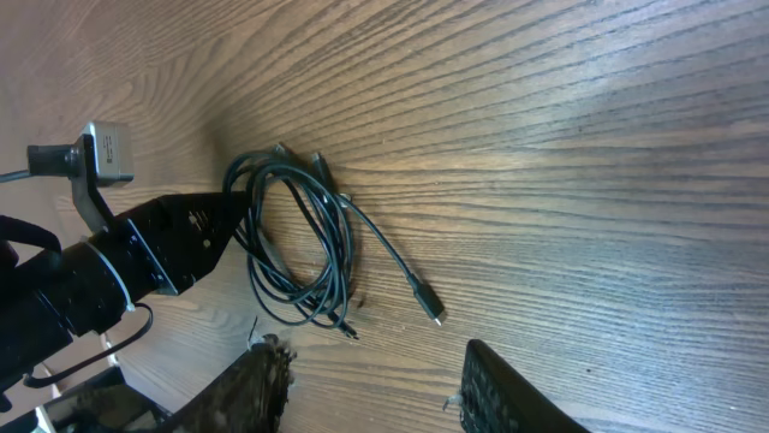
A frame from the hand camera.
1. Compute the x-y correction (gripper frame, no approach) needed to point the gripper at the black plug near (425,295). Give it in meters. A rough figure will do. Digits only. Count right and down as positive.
(+0.03, +0.10)
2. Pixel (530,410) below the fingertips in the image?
yes
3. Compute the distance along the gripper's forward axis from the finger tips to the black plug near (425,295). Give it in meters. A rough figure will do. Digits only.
0.16
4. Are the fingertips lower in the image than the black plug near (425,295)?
yes
